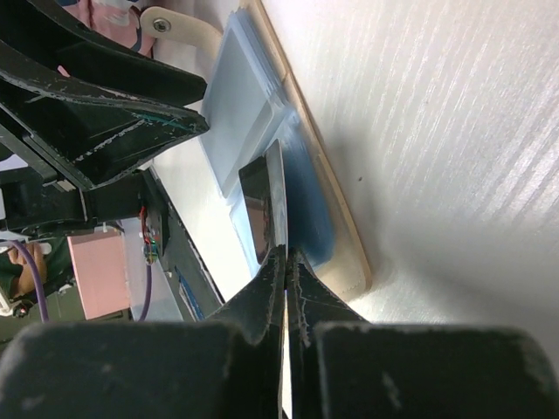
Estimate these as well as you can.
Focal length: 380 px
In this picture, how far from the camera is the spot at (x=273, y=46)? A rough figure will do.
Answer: I'd say 7 inches.
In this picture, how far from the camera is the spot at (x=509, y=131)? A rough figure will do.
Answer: I'd say 4 inches.
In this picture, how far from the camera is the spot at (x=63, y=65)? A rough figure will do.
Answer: I'd say 9 inches.
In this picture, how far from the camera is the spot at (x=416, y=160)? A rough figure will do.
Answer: I'd say 5 inches.
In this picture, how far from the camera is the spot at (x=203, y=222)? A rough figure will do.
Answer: I'd say 13 inches.
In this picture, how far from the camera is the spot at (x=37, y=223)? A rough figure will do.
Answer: I'd say 16 inches.
